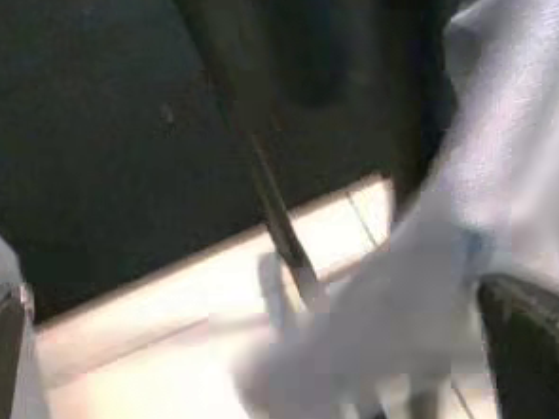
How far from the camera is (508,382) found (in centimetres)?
10.2

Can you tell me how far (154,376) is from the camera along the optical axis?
3.252 feet

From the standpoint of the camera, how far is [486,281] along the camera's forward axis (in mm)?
108

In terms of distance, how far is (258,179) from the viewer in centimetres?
79.7

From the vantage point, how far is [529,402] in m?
0.096

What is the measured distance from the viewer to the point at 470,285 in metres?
0.122
